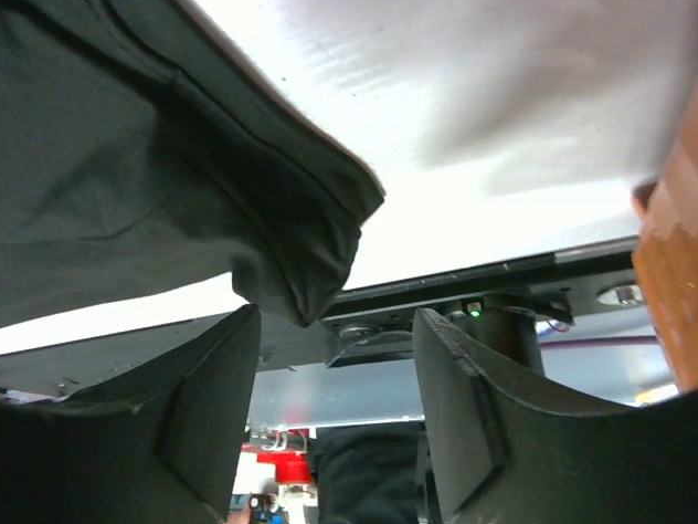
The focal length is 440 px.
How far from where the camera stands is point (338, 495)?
853mm

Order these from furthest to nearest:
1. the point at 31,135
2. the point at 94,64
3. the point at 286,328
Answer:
the point at 286,328
the point at 31,135
the point at 94,64

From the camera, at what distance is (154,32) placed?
108 mm

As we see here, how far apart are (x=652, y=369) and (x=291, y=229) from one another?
0.444 m

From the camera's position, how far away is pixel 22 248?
0.615ft

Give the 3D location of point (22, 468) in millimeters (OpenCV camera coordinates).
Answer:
(-32, 20, 42)

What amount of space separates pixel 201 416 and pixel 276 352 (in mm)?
285

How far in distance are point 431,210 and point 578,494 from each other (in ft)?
0.464

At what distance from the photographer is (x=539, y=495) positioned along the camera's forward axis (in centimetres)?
6.1

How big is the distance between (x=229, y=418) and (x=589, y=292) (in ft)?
0.682

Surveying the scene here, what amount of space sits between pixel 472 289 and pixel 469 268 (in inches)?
0.58

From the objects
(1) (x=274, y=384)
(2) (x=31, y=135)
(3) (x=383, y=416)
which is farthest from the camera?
(3) (x=383, y=416)

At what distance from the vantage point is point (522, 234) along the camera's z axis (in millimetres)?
204

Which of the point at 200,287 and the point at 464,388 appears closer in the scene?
the point at 464,388

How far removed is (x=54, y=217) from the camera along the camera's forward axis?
16.2 centimetres

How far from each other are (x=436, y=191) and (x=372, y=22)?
0.255 feet

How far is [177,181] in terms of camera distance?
0.485 ft

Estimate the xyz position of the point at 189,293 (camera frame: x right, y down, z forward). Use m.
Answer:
(-0.095, 0.019, 0.256)

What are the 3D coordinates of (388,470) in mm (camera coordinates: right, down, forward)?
(76, 401, 837)

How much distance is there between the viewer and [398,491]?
32.26 inches

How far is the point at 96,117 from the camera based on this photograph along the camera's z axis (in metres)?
0.128

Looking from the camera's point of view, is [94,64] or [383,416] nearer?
[94,64]

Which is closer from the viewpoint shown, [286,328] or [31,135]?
[31,135]
